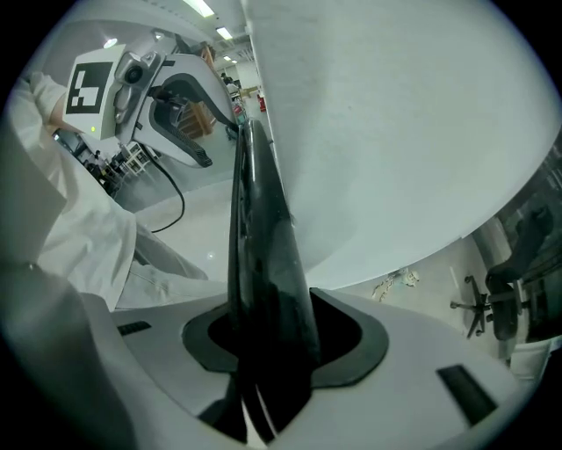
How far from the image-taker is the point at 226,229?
123.9 cm

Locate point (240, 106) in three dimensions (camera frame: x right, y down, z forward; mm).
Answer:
(-606, -1632, 1450)

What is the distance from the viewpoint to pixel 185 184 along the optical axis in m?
1.314

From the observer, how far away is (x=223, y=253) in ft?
3.662

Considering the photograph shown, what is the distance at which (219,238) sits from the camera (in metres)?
1.202

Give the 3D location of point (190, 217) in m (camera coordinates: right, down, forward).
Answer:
(-1.107, -0.075, 1.401)

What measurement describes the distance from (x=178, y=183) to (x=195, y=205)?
0.394m

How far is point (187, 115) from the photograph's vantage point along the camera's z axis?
2199 millimetres

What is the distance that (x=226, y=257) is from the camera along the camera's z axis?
1.093 metres

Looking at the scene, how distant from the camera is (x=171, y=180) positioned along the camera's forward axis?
1.447 m

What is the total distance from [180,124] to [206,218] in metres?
2.970

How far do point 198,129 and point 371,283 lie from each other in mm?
3784

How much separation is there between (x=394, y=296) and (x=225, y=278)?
1.319 metres

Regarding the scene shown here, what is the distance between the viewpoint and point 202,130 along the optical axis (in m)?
2.220

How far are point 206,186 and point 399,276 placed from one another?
1.884 meters

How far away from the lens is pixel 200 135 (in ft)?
7.406

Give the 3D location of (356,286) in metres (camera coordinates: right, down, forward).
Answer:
(0.524, 0.446, 0.831)

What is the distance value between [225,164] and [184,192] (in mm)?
545
